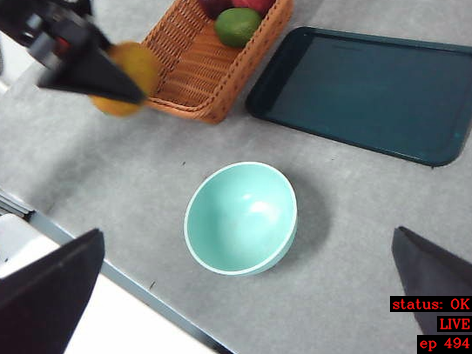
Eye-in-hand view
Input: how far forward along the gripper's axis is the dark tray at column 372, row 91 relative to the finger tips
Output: 36.3 centimeters
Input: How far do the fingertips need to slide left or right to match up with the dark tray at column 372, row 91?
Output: 15.0 centimeters to the right
